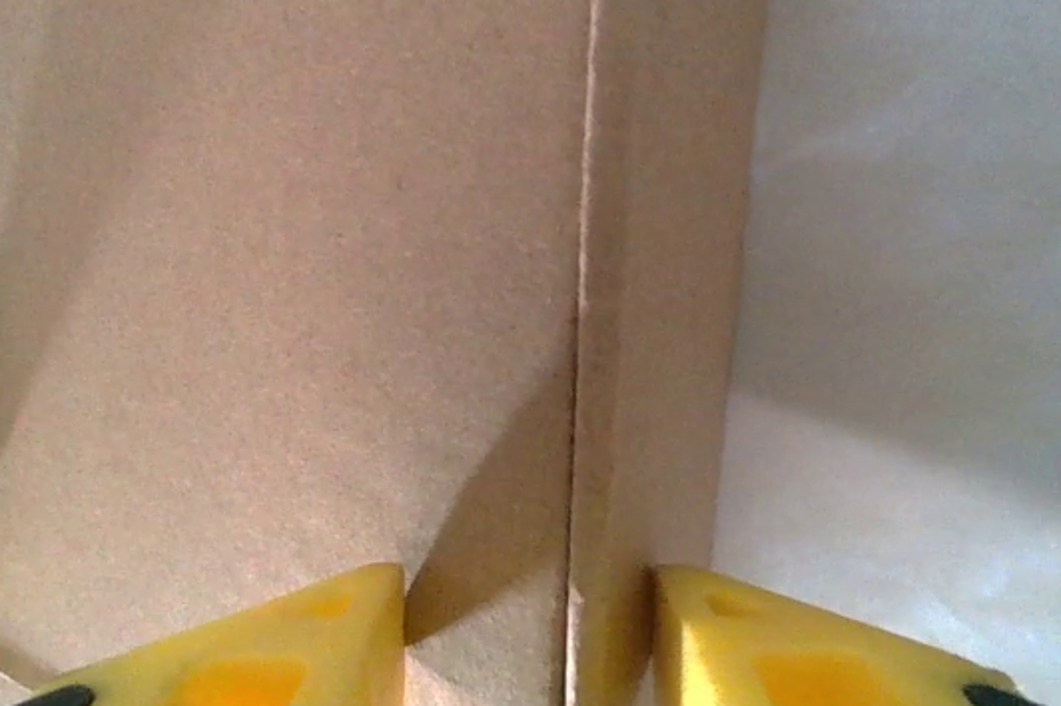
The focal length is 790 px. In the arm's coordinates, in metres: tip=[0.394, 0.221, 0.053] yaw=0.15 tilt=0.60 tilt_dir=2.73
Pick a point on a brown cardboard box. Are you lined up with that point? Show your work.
Brown cardboard box: at (318, 150)
Spot straight below the gripper: (530, 606)
Gap right in the picture ≈ -0.030 m
Gap up in the picture ≈ 0.054 m
Picture right, in the arm's axes = (cos(yaw), sin(yaw)) = (cos(0.15), sin(0.15)) = (0.989, 0.149)
Picture up, in the arm's axes = (-sin(yaw), cos(yaw)) = (-0.149, 0.989)
Move = gap right × picture right + gap up × picture up = -0.030 × (0.989, 0.149) + 0.054 × (-0.149, 0.989) = (-0.038, 0.049) m
Target = tip + move = (0.394, 0.221) + (-0.038, 0.049) = (0.356, 0.270) m
Length of the move = √((-0.038)² + 0.049²) = 0.062 m
Lined up (within 0.02 m)? 0.062 ≥ 0.02, so no
